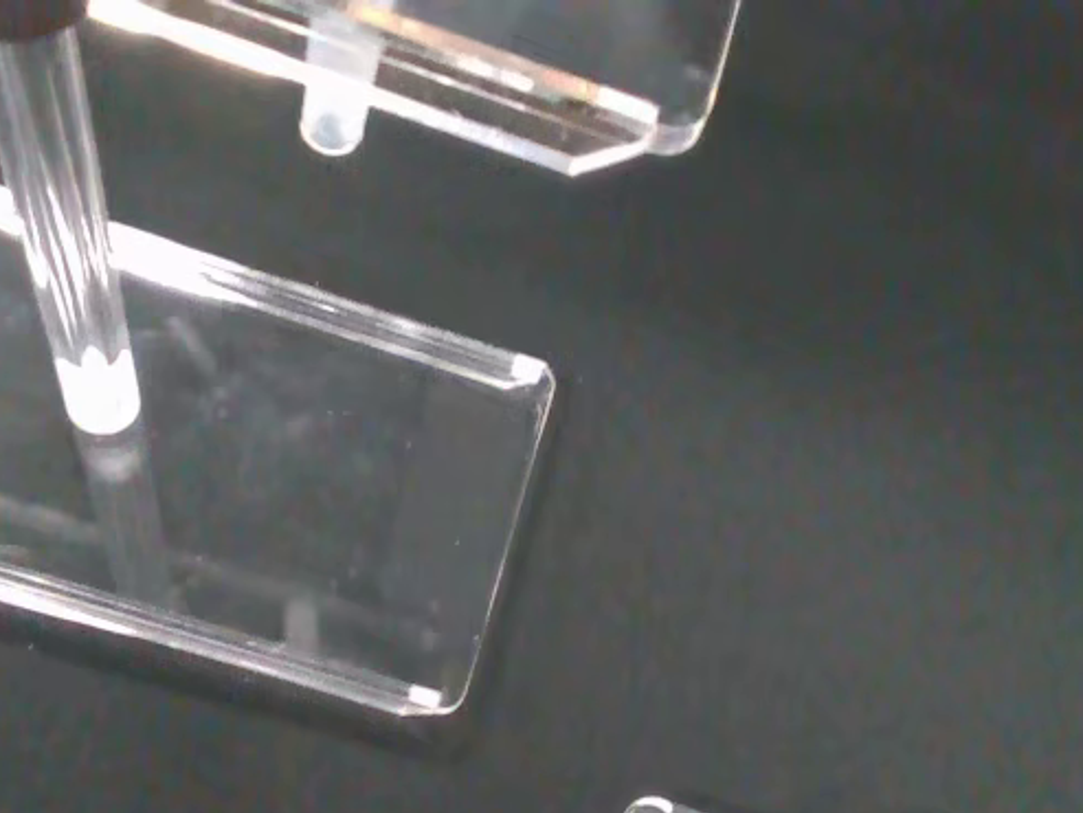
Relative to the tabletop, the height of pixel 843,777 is 0.0 inches.
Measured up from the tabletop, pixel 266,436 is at 0.0 inches.
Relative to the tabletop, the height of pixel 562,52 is 7.3 inches.
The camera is 11.7 inches above the tabletop.
